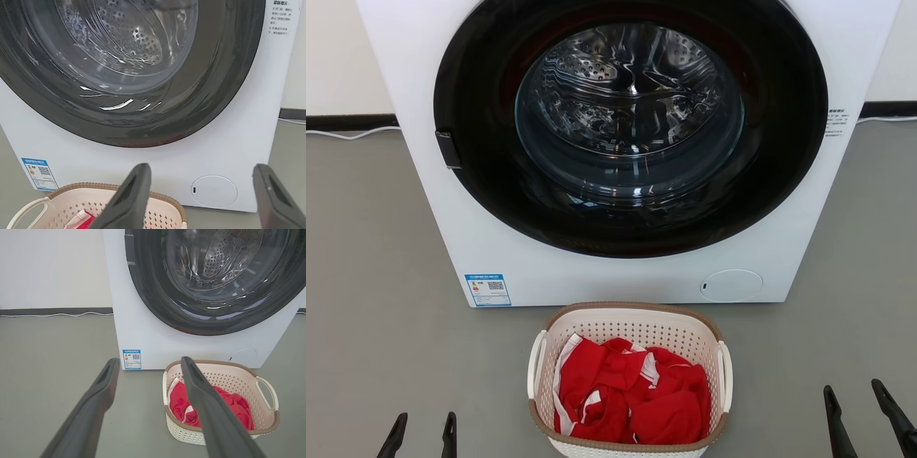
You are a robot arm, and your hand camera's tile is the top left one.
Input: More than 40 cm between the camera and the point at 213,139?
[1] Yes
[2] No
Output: [1] Yes
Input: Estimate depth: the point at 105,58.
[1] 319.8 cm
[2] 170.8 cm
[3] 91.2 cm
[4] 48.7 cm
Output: [4] 48.7 cm
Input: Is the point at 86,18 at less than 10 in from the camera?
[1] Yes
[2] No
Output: [2] No
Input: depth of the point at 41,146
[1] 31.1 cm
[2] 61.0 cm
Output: [2] 61.0 cm
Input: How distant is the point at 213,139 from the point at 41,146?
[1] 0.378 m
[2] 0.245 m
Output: [1] 0.378 m
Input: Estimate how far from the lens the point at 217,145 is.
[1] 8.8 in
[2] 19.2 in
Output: [2] 19.2 in
